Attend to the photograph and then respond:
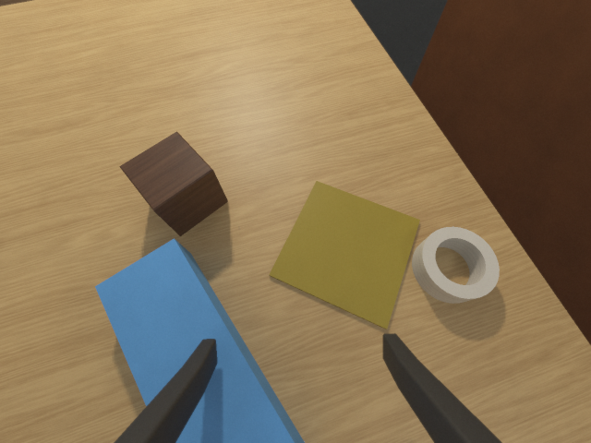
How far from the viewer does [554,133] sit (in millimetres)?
417

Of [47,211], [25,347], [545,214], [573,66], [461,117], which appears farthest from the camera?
[461,117]

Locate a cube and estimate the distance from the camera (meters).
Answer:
[175,183], 0.180 meters

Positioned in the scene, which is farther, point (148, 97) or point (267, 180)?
point (148, 97)

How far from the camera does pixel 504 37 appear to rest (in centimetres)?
44.7

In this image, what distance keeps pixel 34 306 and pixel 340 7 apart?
0.414 metres

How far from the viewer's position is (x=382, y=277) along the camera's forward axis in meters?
0.196

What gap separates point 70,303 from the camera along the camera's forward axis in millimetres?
193

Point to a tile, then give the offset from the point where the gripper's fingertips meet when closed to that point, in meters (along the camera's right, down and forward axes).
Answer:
[348,253], offset (0.036, -0.043, 0.058)

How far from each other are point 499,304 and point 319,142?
0.182m

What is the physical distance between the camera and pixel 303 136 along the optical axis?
0.829 feet

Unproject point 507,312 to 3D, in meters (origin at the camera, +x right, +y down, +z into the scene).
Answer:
(0.142, 0.061, 0.188)

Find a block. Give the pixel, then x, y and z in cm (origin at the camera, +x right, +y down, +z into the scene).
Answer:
(168,331), at (-7.1, 6.1, 15.6)

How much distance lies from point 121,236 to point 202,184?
0.084 meters

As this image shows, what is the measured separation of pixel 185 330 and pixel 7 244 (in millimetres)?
172

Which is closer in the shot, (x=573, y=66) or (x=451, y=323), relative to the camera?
(x=451, y=323)

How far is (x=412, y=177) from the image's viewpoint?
23.3cm

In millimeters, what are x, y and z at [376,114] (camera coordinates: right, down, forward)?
(76, -100, 262)

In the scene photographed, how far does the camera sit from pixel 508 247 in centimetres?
20.7

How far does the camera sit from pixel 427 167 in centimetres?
23.7
